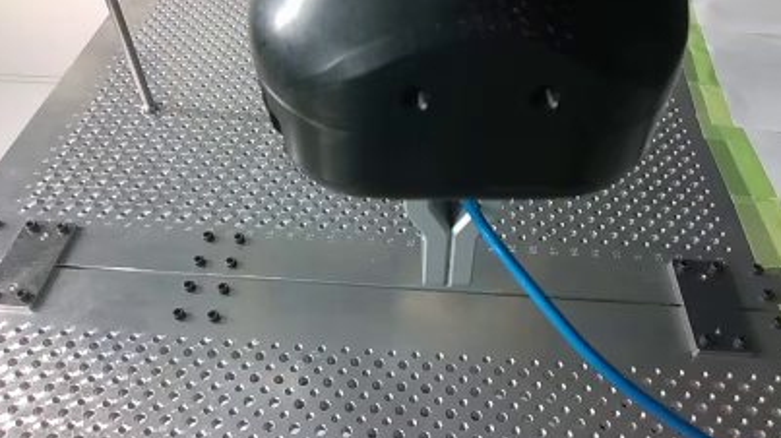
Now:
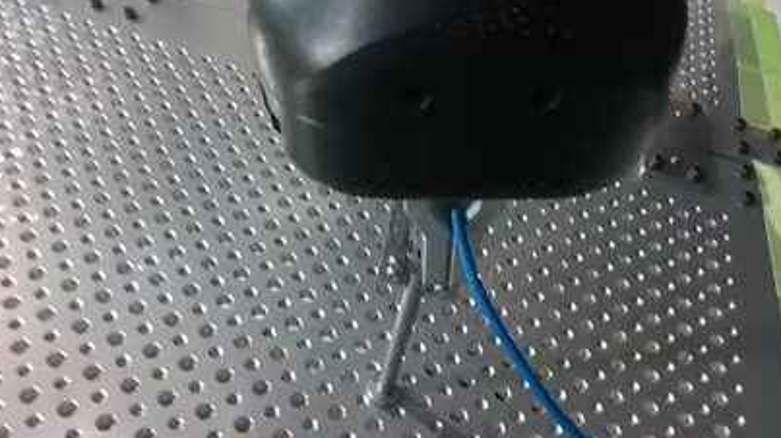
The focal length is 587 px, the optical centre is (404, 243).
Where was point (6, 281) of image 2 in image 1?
out of view
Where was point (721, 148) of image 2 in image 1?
[749, 300]
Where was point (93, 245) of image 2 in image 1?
out of view
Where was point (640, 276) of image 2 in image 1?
out of view
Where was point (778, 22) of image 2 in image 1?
[748, 137]
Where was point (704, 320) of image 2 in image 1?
out of view
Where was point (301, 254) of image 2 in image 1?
out of view
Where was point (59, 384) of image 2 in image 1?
out of view
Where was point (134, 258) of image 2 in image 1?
out of view
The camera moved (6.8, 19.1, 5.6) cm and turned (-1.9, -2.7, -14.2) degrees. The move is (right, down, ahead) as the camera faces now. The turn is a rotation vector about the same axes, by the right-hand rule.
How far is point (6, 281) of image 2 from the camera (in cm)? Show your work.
Match in image 1: out of view, so can't triangulate
Depth ≈ 31.9 cm
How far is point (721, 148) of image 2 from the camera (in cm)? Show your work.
Match in image 1: (749, 300)
Lens distortion: small
With the camera's turn undone = (749, 300) rotated by (1.9, 2.7, 14.2) degrees = (762, 370)
Disparity in y = 370 − 148 = 222 px
Pixels from centre = 370 − 243 = 127 px
Depth = (focal length × move down − pixels from centre × move ahead) / disparity = (587 × 19.1 − 127 × 5.6) / 222 = (11211.7 − 711.2) / 222 = 10500.5 / 222 = 47.3 cm
